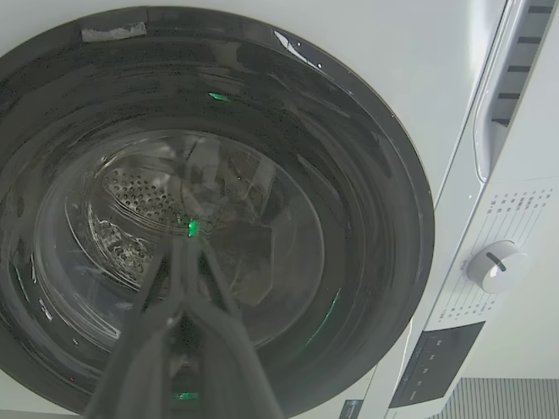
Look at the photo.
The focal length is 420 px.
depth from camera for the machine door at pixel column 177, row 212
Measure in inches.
It's roughly 18.1 in from the lens.
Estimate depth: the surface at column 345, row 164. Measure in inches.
15.1 in, roughly.
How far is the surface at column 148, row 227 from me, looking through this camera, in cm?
46.8 cm, roughly.
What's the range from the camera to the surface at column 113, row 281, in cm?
The depth is 49.8 cm.
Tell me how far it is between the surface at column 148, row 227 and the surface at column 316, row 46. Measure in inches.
I get 10.6 in.
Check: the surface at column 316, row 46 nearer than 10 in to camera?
No
